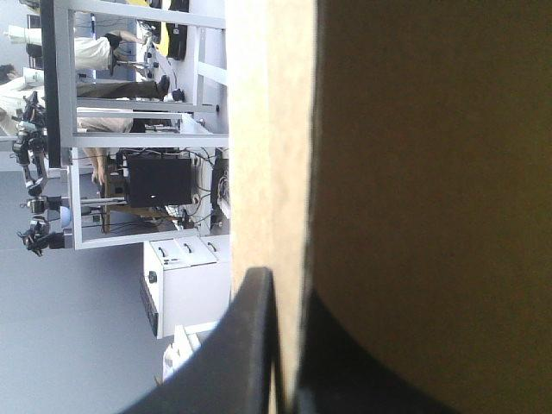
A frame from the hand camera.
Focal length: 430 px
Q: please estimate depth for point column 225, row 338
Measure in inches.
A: 3.2 in.
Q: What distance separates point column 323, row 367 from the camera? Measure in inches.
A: 2.8 in.
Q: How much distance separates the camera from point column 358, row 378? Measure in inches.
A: 2.6 in.
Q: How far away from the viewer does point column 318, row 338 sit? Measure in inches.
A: 3.2 in.
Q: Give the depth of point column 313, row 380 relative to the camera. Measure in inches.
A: 2.6 in.
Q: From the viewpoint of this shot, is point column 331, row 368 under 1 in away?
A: No.
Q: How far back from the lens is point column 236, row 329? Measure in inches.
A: 3.3 in.
